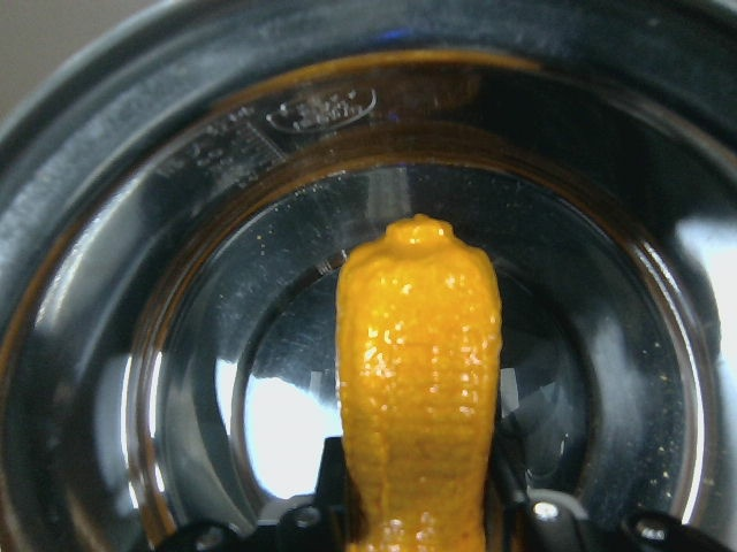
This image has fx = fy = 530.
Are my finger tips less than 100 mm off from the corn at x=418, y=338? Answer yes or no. Yes.
